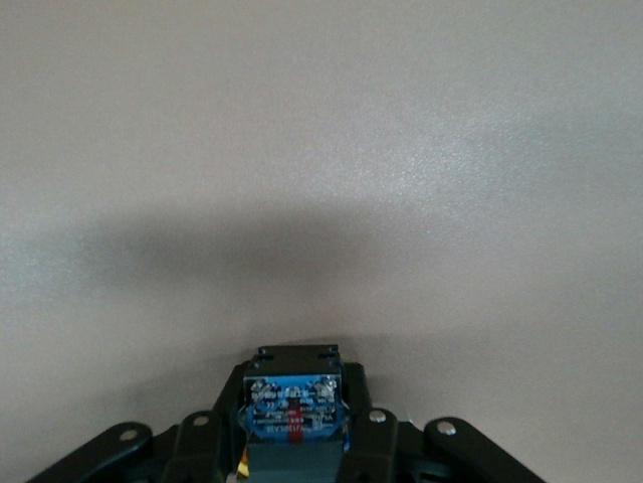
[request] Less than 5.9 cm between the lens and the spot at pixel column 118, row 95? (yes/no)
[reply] No.
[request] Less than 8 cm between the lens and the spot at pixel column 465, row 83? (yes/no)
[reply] No.
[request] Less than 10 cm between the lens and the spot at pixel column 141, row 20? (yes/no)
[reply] No.
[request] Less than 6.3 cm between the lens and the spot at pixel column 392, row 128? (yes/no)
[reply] No.
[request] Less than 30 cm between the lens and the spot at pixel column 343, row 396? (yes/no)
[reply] Yes.
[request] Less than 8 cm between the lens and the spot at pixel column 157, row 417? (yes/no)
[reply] No.
